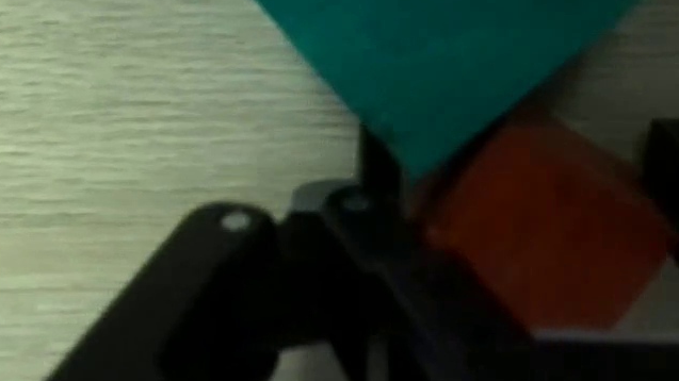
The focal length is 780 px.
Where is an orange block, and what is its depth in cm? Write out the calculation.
Pixel: (546, 217)
Opposite edges: (476, 156), (636, 298)
Span in the image = √((636 − 476)² + (298 − 156)²) = 214 px
Actual span ≈ 3.9 cm
Distance from the camera = focal length × actual span / span in the image = 780 × 3.9 / 214 = 14.2 cm
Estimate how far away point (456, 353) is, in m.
0.084
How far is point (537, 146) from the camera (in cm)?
14.5
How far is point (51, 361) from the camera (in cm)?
20.0
